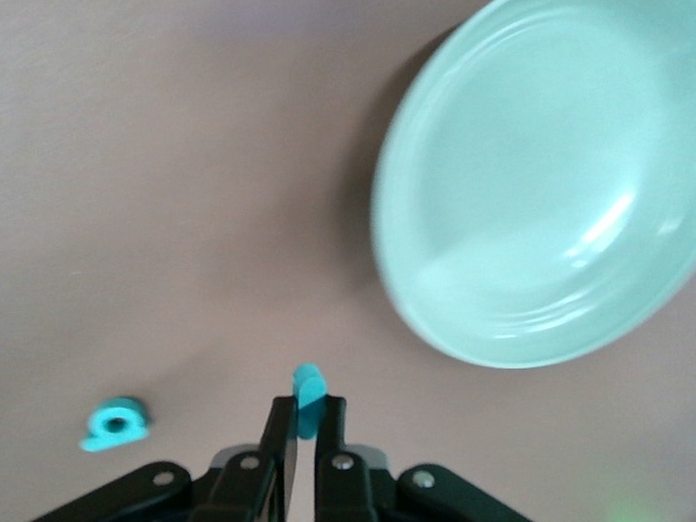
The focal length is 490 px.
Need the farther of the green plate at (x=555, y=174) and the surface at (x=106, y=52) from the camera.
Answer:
the green plate at (x=555, y=174)
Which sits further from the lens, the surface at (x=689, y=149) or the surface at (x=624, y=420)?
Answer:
the surface at (x=624, y=420)
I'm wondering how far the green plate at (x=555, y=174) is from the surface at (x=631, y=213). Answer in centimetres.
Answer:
approx. 5.7 centimetres
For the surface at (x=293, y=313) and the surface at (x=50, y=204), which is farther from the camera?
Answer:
the surface at (x=293, y=313)
